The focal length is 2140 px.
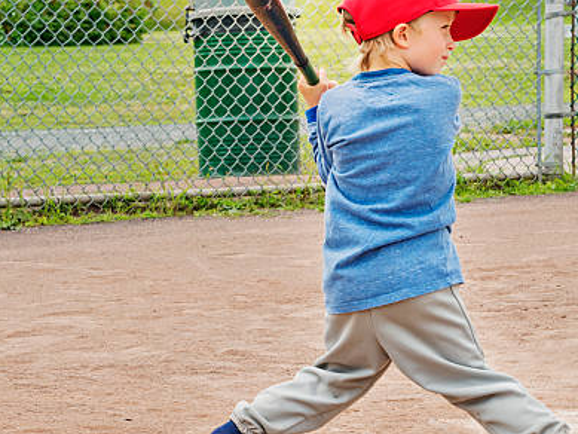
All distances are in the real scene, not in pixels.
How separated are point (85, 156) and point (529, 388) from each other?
33.2 ft

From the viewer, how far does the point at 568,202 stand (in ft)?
41.4

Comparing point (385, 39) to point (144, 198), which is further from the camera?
point (144, 198)

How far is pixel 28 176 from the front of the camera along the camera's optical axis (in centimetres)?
1459

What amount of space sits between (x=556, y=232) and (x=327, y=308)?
6.18m

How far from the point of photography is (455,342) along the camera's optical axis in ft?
15.2

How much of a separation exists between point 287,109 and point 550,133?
1.67 meters

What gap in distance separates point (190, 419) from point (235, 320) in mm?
2115

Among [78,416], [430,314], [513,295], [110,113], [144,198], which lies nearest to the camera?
[430,314]

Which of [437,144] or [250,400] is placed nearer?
[437,144]

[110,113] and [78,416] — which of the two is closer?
[78,416]

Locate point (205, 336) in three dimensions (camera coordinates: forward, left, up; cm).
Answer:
(761, 30, -43)

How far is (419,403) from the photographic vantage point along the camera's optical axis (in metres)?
6.18

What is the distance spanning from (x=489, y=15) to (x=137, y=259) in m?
5.63

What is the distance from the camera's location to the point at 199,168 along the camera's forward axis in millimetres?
13832

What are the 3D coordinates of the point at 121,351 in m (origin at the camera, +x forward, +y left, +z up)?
(7.32, 0.58, -0.46)

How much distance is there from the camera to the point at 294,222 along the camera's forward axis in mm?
12018

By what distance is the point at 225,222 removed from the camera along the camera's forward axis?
1214 centimetres

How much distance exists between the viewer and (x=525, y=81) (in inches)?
1117

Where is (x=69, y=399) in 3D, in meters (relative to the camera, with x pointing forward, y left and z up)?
(6.28, 0.65, -0.54)

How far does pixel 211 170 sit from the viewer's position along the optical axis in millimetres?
13714

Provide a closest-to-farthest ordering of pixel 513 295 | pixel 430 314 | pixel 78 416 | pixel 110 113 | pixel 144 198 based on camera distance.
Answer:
1. pixel 430 314
2. pixel 78 416
3. pixel 513 295
4. pixel 144 198
5. pixel 110 113

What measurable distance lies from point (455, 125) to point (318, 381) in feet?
2.18
